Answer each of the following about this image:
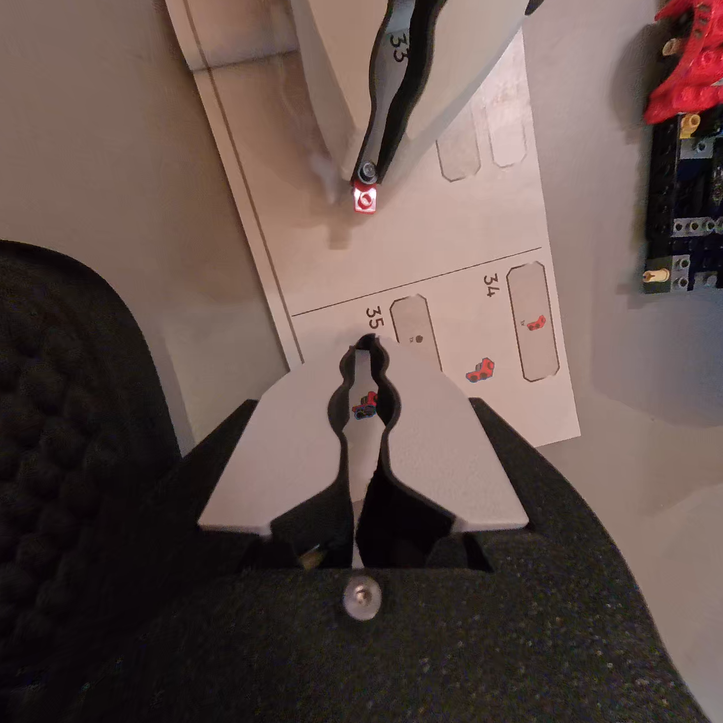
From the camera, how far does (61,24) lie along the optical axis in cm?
12.1

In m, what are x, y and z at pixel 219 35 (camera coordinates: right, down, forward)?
(-0.049, -0.113, 0.119)

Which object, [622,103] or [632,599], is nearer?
[632,599]

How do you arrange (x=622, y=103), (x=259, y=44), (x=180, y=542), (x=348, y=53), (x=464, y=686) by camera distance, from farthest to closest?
(x=622, y=103) > (x=259, y=44) > (x=348, y=53) > (x=180, y=542) > (x=464, y=686)

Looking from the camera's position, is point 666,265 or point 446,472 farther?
point 666,265

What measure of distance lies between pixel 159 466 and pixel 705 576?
0.310 m

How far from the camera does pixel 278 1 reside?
0.120 meters

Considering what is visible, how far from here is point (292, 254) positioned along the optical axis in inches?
5.52

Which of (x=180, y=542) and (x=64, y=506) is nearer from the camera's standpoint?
(x=180, y=542)

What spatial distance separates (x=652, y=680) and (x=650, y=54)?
0.216m

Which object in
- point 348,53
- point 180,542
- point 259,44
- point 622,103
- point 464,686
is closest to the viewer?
point 464,686

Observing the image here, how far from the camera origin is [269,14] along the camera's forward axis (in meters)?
0.121

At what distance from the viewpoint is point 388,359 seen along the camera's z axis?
11.2cm

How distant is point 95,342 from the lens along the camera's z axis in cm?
12.4

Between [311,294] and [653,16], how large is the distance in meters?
0.183

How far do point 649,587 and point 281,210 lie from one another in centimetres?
28.8

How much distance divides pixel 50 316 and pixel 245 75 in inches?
4.46

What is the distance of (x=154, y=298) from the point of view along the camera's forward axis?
0.454ft

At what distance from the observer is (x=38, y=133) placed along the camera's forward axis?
0.412 feet

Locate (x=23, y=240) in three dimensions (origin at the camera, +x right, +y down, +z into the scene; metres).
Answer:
(-0.129, -0.046, 0.130)

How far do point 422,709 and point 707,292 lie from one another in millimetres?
220

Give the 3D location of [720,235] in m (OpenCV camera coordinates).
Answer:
(0.163, -0.057, 0.148)

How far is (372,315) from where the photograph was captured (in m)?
0.148
